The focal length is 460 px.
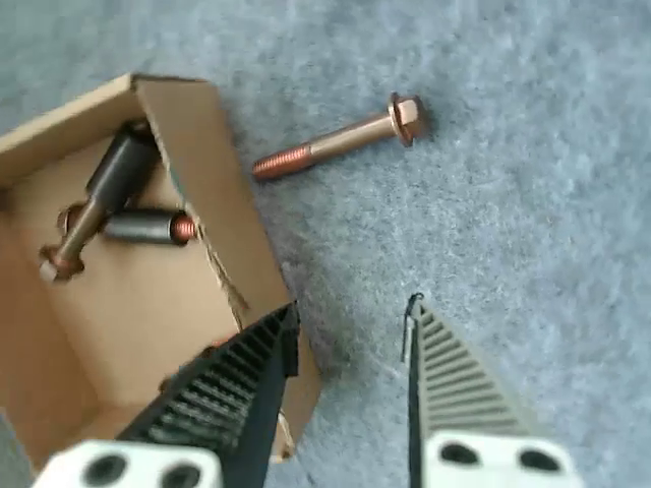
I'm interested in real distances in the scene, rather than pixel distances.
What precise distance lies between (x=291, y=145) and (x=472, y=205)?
78mm

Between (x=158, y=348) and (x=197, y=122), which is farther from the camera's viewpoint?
(x=158, y=348)

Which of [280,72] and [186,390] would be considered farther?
[280,72]

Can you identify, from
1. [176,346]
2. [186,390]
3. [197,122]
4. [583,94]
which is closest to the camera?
[186,390]

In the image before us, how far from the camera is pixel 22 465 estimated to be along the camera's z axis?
0.334 m

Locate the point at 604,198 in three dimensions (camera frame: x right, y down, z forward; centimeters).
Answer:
(10.0, -1.6, 16.5)

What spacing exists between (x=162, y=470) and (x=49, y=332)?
231 millimetres

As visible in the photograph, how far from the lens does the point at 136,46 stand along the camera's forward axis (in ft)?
0.672

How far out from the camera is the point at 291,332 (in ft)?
0.385

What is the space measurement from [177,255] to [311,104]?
0.101 metres

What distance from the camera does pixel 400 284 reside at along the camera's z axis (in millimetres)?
199

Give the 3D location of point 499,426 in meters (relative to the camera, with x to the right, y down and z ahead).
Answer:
(0.031, 0.032, 0.081)

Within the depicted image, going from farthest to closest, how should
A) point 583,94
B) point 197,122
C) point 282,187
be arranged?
point 282,187 > point 197,122 > point 583,94

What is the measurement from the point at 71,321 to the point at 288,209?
0.155 m

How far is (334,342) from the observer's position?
0.715 ft

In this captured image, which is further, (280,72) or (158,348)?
(158,348)

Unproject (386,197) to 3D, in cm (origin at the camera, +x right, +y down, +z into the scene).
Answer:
(2.5, -1.9, 19.0)

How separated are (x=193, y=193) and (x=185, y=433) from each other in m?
0.100

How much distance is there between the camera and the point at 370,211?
19.3cm

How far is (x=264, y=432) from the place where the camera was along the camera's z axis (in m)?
0.100

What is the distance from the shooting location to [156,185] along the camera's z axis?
22.1cm

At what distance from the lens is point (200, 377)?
3.80 inches

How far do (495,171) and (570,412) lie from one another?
0.352 ft
